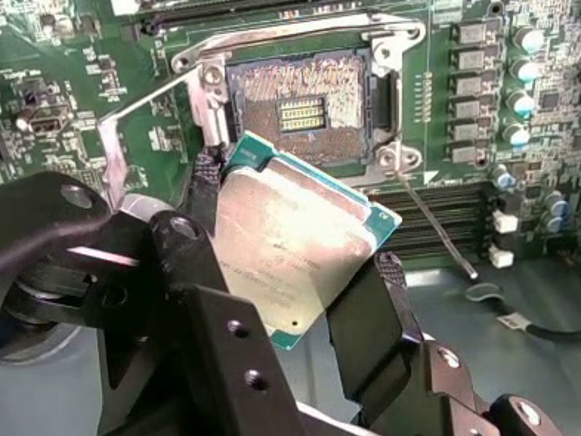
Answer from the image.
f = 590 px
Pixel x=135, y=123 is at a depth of 25.9 cm.
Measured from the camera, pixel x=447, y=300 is 29.3 cm away.
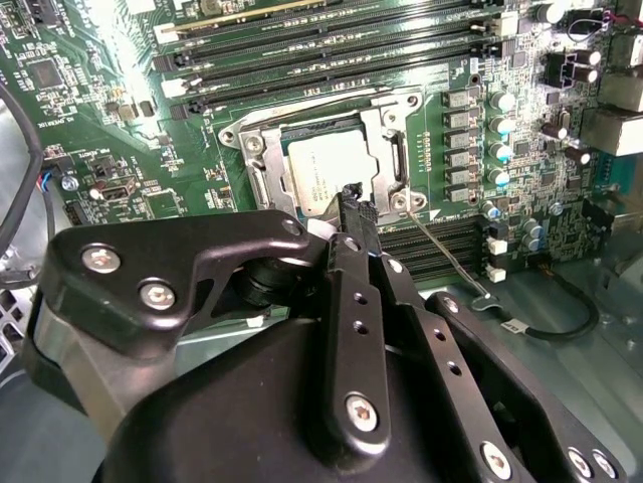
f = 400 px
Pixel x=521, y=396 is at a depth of 9.1 cm.
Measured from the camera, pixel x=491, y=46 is 17.8 cm away.
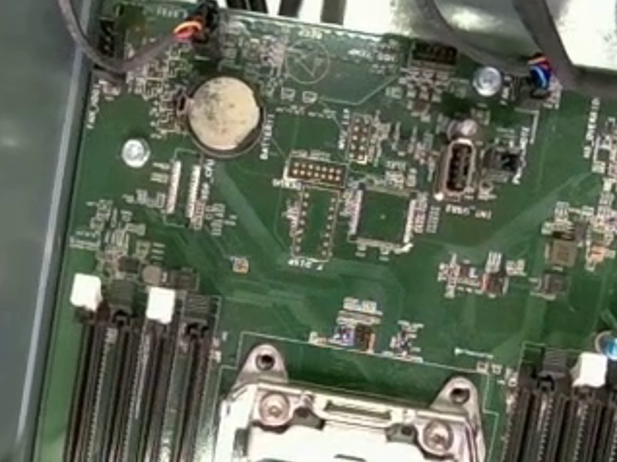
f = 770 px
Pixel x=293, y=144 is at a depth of 22.0 cm.
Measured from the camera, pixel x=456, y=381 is 21.5 cm away.
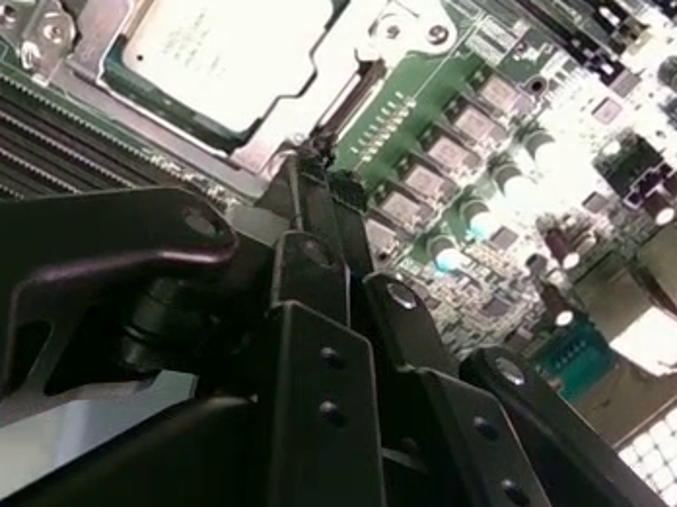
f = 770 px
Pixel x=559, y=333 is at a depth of 26.3 cm.
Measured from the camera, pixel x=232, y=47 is 18.8 cm away.
